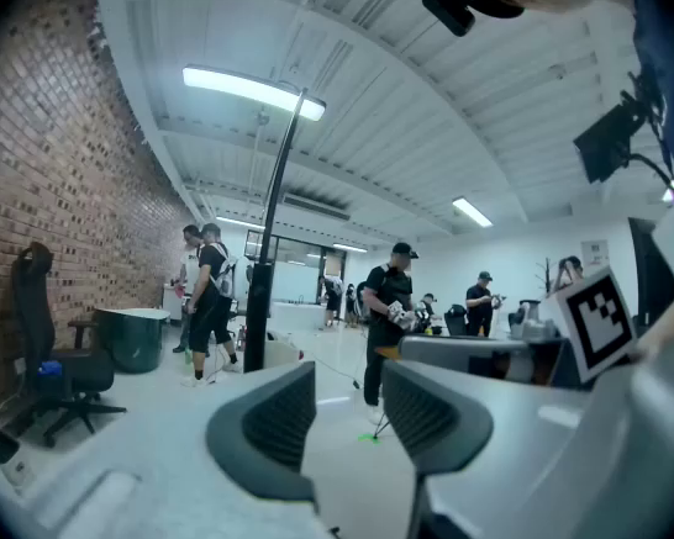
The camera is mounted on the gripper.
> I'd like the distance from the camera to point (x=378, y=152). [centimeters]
Around 182.2 centimeters.
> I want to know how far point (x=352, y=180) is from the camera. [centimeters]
Estimated at 223.7 centimeters.
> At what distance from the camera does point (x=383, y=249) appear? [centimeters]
369.4 centimeters or so.
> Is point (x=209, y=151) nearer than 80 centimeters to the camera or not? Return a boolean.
false
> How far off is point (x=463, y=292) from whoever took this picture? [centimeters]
Maybe 290.5 centimeters.
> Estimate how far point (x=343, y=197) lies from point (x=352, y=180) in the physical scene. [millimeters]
610 millimeters or so.
